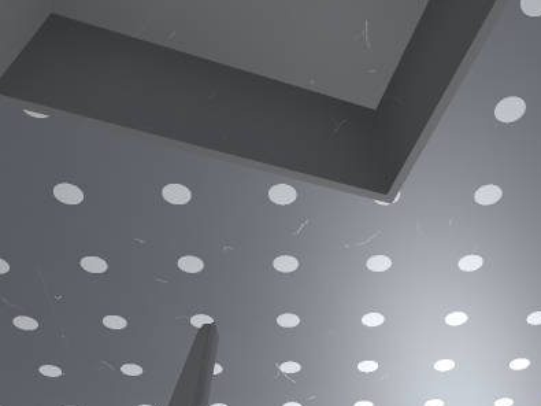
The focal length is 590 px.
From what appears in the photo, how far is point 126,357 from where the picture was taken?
1.489 feet

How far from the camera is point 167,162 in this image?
32.5 centimetres

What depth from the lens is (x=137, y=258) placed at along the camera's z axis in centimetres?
37.9

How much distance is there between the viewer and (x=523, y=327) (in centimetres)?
41.0

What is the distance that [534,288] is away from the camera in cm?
38.0

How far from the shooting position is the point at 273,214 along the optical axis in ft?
1.137

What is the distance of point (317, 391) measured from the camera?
1.569 feet

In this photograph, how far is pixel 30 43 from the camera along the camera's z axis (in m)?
0.247
